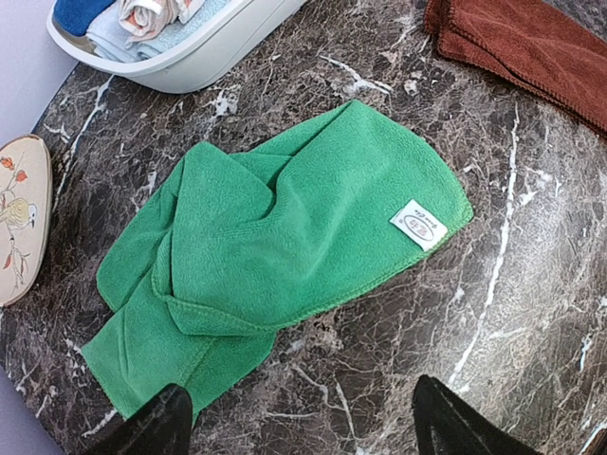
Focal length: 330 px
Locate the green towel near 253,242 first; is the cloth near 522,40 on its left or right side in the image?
right
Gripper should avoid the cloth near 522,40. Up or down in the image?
down
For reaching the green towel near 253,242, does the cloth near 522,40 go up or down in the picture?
down
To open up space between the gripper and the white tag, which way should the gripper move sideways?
left
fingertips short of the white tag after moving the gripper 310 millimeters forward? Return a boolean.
false
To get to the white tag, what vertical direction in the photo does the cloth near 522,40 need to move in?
down
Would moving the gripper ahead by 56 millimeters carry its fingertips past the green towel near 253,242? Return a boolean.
false
